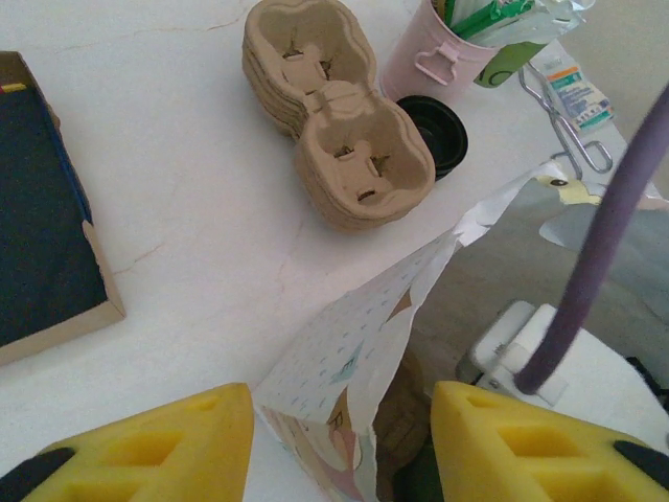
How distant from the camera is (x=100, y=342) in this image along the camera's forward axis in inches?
12.04

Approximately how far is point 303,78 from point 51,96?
222 millimetres

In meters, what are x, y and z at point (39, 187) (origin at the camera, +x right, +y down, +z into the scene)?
(-0.226, -0.048, 0.311)

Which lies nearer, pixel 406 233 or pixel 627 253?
pixel 627 253

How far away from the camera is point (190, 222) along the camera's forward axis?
35.7 centimetres

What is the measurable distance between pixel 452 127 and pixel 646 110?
398 mm

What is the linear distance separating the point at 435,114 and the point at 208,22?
260mm

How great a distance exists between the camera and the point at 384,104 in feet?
1.183

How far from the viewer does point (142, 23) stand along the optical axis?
0.408 m

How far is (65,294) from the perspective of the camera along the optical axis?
0.294 metres

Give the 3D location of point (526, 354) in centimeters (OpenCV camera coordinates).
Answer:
(6.6, 3.6, 14.1)

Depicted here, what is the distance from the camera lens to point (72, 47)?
376 millimetres

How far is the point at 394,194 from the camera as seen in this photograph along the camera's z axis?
0.339 meters

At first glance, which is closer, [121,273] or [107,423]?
[107,423]

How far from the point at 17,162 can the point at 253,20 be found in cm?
21.7

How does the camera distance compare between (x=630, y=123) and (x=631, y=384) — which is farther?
(x=630, y=123)

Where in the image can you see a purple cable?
(596, 241)

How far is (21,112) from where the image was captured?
32.4 cm
